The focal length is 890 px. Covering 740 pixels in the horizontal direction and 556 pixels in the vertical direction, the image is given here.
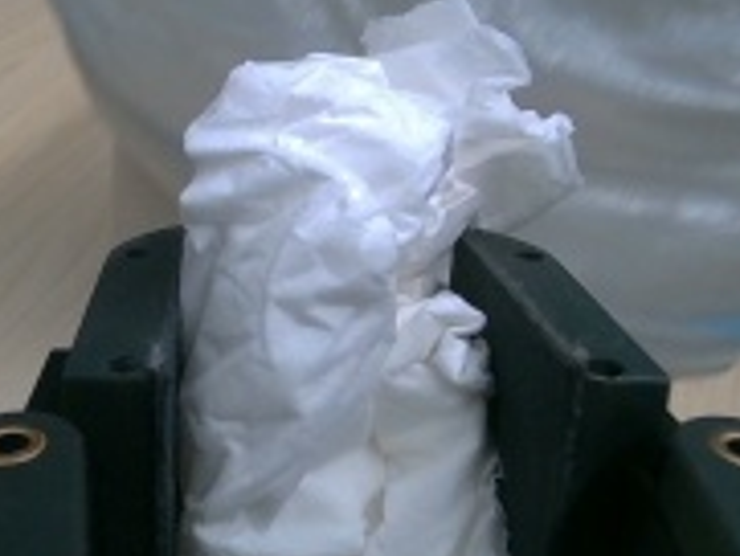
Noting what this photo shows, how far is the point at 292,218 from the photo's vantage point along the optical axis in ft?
0.279

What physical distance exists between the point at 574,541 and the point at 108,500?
41 mm

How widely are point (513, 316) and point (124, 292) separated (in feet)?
0.126

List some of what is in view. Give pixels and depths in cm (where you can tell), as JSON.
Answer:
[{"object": "crumpled white paper wad", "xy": [341, 365], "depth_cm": 8.4}, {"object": "clear liner", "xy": [541, 96]}]

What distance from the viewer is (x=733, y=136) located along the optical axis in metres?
0.181

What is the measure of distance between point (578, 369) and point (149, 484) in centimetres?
3.7

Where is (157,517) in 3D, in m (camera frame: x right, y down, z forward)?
(-0.019, 0.021, 0.076)

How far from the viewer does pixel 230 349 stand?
84mm

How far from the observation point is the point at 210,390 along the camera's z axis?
0.276 ft

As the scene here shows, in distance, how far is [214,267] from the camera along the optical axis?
0.086 meters

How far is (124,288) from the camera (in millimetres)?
87

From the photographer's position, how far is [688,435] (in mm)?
75

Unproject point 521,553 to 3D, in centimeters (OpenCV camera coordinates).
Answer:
(1.4, 2.6, 8.8)

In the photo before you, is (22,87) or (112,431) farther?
(22,87)

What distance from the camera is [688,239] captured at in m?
0.197

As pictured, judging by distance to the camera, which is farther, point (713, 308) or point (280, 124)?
point (713, 308)

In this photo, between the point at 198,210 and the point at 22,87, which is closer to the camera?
the point at 198,210

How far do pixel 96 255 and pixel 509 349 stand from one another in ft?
1.161
